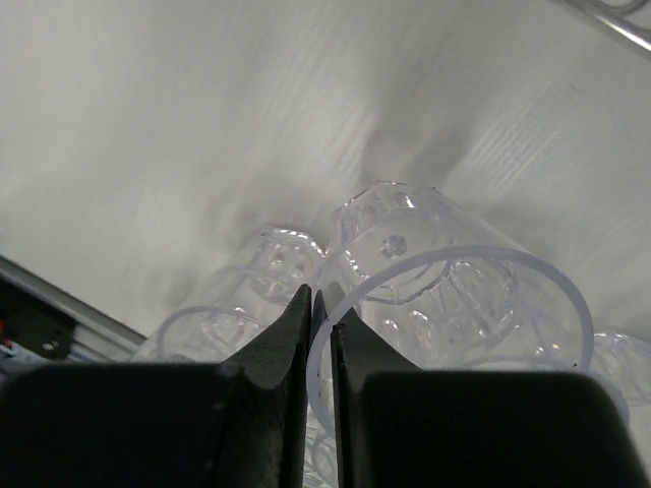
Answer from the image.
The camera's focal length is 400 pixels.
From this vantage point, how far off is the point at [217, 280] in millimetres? roughly 284 millimetres
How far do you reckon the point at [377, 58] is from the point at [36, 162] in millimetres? roughly 236 millimetres
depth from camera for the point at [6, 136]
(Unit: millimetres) roughly 260 millimetres
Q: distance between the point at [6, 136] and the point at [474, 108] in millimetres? roughly 291 millimetres
